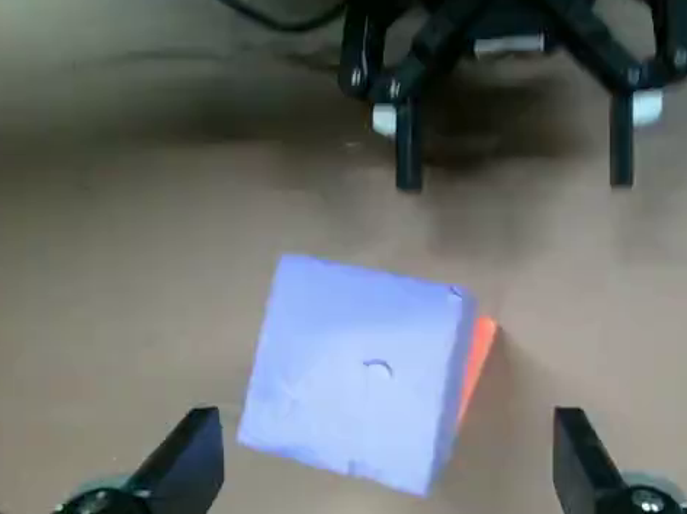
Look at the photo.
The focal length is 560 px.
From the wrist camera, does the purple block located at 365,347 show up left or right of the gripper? left
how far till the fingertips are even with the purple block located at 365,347 approximately 30 millimeters
